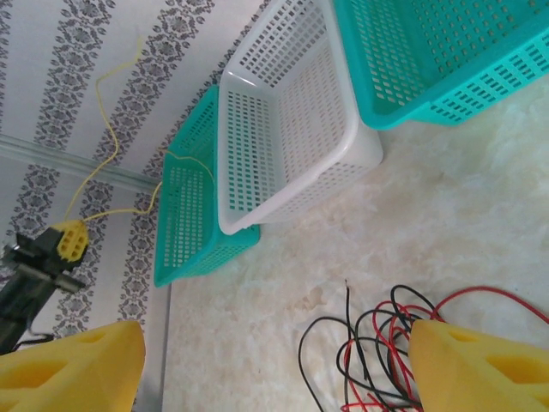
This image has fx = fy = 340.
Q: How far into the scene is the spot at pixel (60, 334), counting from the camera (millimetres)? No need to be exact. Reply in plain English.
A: Around 749 millimetres.
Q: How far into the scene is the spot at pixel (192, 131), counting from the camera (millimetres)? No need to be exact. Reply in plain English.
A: Around 757 millimetres.
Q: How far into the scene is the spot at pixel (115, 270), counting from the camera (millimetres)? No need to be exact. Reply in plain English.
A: Around 875 millimetres.
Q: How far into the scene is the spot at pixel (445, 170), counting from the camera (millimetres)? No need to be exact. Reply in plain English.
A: Around 345 millimetres.
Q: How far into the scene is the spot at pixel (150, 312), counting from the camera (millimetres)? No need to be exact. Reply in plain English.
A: Around 891 millimetres.
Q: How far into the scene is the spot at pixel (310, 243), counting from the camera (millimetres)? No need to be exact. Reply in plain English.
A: Around 485 millimetres.
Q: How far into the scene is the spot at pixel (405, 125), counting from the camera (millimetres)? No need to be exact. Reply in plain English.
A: Depth: 399 millimetres.
